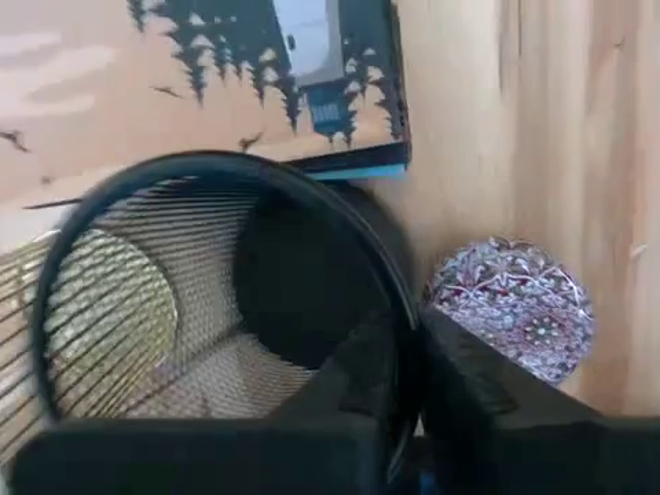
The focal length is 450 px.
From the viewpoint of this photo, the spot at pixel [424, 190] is 0.17 metres away.
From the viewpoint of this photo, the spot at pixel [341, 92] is 0.13 metres away.
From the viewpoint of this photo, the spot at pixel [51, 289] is 0.13 metres away.
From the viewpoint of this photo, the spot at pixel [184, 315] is 0.16 metres away.
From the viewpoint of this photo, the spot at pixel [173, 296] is 0.16 metres away.
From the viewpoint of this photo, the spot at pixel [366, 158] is 0.14 metres away.
